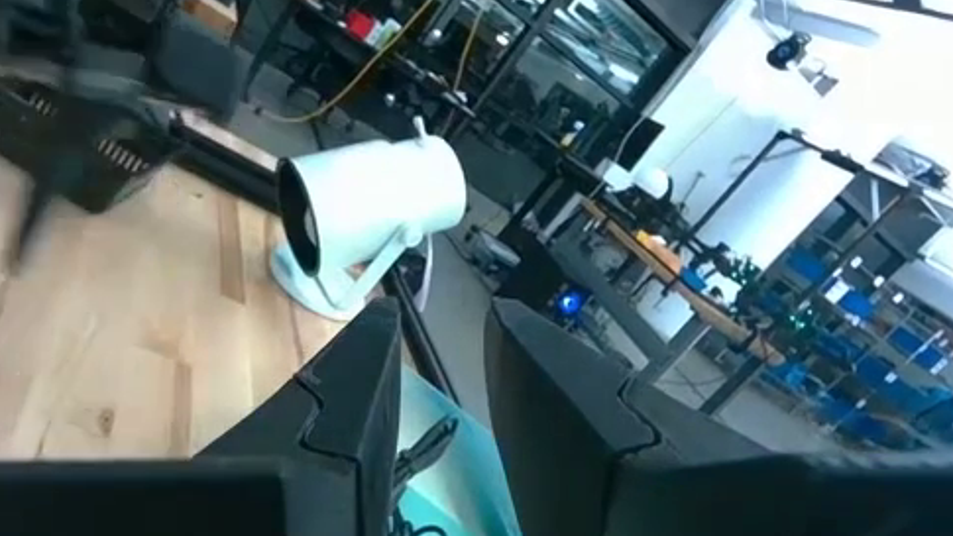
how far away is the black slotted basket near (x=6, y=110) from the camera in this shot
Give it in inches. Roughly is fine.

18 in

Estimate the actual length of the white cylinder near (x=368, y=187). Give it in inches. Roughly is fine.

7 in

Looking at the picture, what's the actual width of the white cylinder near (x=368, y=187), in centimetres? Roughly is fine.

9 cm

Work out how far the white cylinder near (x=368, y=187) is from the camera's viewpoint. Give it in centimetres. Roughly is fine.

55 cm

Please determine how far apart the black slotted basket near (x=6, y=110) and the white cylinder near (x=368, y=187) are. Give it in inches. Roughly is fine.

11 in

